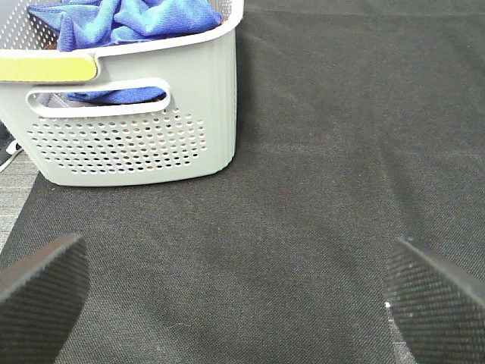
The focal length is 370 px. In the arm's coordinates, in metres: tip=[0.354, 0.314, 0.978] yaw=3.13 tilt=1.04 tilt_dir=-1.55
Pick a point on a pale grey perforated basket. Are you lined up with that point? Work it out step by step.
Pale grey perforated basket: pixel (129, 144)
Going straight down, the gripper lands: below the image
Error right in the image: about -0.119 m
Error up in the image: about 0.206 m
Image right, in the arm's axes = (cos(yaw), sin(yaw)) = (cos(3.13), sin(3.13)) = (-1.000, 0.012)
Image up, in the arm's axes = (-sin(yaw), cos(yaw)) = (-0.012, -1.000)
Move = error right * image right + error up * image up = -0.119 * (-1.000, 0.012) + 0.206 * (-0.012, -1.000) = (0.117, -0.207) m
New position = tip + move = (0.354, 0.314) + (0.117, -0.207) = (0.471, 0.107) m
Length of the move = sqrt(0.117^2 + (-0.207)^2) = 0.238 m
Lined up (within 0.02 m)? 0.238 >= 0.02, so no
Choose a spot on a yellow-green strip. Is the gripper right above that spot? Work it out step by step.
Yellow-green strip: pixel (45, 68)
Going straight down, the gripper lands: below the image
Error right in the image: about -0.153 m
Error up in the image: about 0.189 m
Image right, in the arm's axes = (cos(yaw), sin(yaw)) = (cos(3.13), sin(3.13)) = (-1.000, 0.012)
Image up, in the arm's axes = (-sin(yaw), cos(yaw)) = (-0.012, -1.000)
Move = error right * image right + error up * image up = -0.153 * (-1.000, 0.012) + 0.189 * (-0.012, -1.000) = (0.151, -0.191) m
New position = tip + move = (0.354, 0.314) + (0.151, -0.191) = (0.505, 0.123) m
Length of the move = sqrt(0.151^2 + (-0.191)^2) = 0.243 m
Lined up (within 0.02 m)? 0.243 >= 0.02, so no
